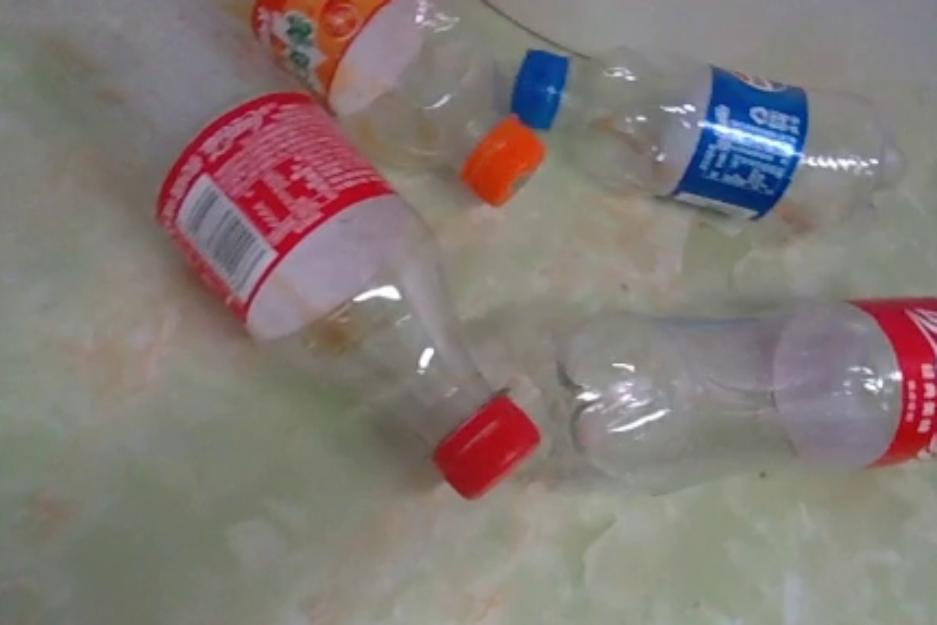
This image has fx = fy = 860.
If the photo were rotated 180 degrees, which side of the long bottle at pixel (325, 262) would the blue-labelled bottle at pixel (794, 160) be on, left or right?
left
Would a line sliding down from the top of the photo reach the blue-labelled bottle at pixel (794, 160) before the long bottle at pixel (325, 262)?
yes
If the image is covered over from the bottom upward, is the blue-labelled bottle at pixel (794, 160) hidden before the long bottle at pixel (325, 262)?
no
